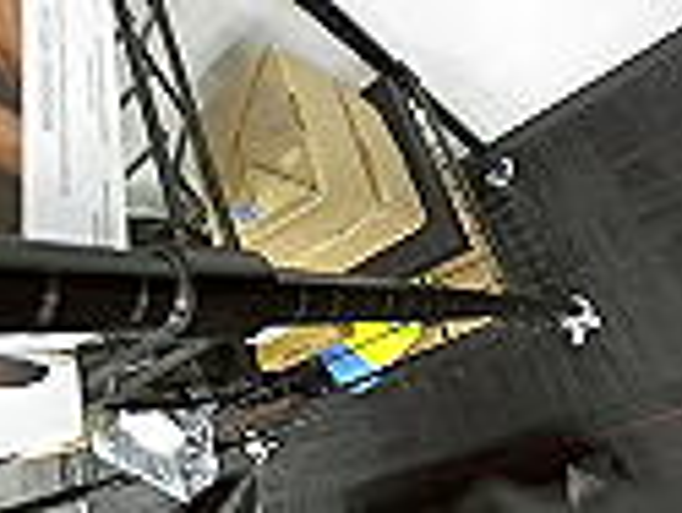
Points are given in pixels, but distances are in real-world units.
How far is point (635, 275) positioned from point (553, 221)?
19.2 centimetres

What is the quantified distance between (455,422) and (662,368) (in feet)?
1.43

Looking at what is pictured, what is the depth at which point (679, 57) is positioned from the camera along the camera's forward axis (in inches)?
37.06

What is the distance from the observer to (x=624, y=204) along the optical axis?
0.97 meters

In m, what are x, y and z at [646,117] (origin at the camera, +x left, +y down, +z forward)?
(-0.618, -0.282, 0.962)

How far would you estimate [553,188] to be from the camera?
104.4 cm

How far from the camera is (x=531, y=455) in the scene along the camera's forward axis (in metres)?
1.01

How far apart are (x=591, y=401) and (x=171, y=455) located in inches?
31.64

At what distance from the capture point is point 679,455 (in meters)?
0.87

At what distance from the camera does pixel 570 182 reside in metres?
1.03

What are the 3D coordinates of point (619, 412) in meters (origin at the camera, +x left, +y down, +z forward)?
(-0.548, 0.307, 0.932)

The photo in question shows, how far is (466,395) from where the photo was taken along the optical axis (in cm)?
109.4

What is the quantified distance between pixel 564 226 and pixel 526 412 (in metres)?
0.41

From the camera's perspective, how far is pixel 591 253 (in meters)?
0.99
